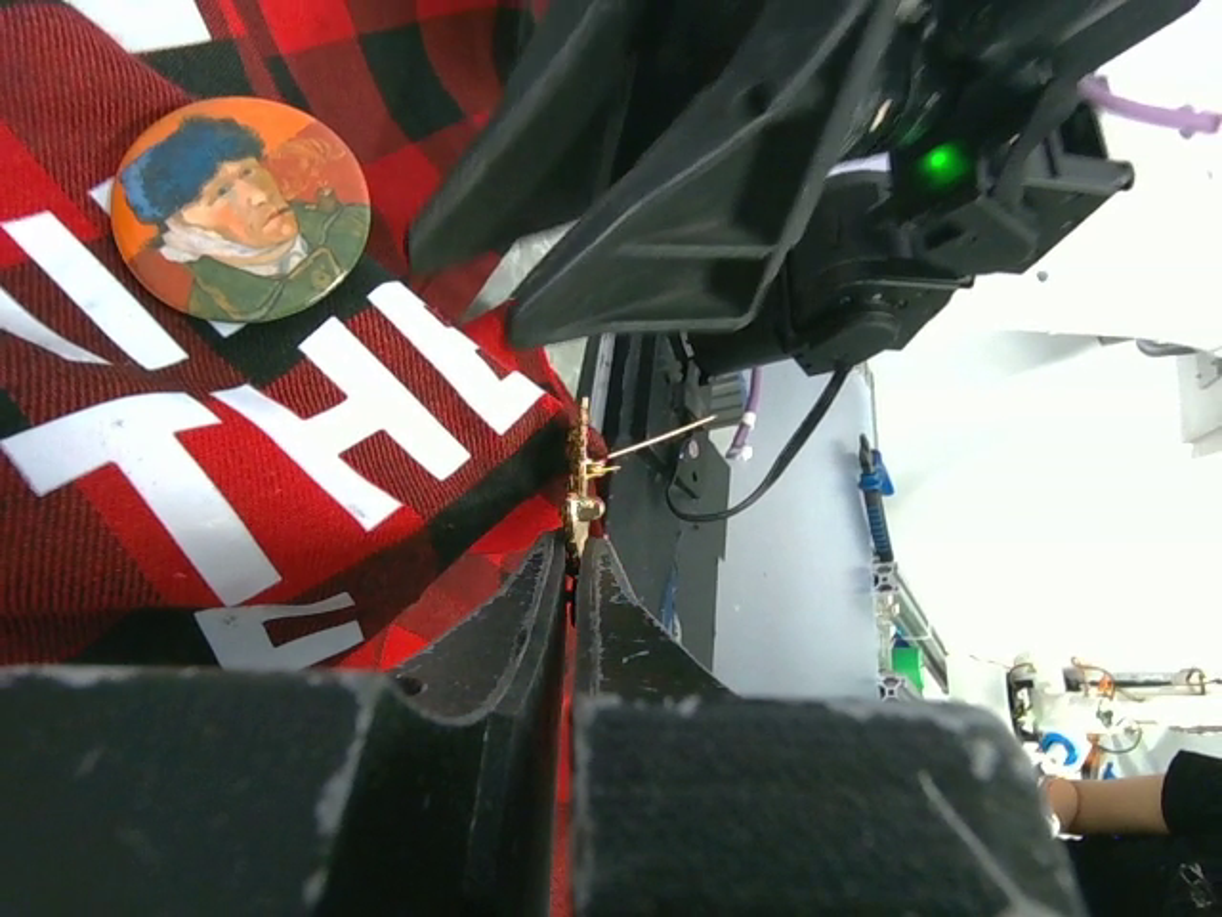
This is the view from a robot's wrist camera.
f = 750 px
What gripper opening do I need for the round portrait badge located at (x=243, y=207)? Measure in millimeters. 43 mm
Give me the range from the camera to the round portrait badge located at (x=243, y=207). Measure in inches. 5.2 in
